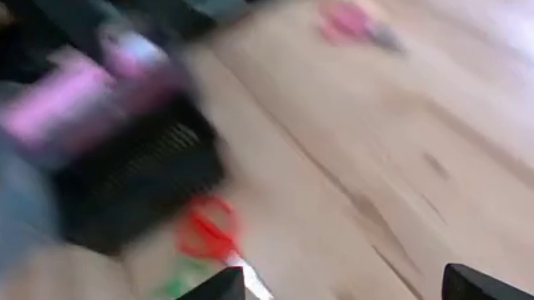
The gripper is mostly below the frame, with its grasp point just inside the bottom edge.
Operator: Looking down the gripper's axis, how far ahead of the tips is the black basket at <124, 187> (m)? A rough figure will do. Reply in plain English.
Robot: The fingertips would draw even with the black basket at <124, 187> after a forward move of 0.32 m.
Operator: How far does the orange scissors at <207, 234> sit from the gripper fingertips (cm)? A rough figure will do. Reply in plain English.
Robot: From the end effector fingertips to the orange scissors at <207, 234> it is 27 cm.
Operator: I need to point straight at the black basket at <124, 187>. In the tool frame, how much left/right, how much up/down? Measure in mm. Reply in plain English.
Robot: To center the black basket at <124, 187> on the tool axis, the gripper moves 206 mm to the left and 70 mm down.
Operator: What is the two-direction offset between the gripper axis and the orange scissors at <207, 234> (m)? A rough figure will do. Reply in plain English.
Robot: The sideways and vertical offset from the gripper's axis to the orange scissors at <207, 234> is 0.10 m to the left and 0.09 m down.
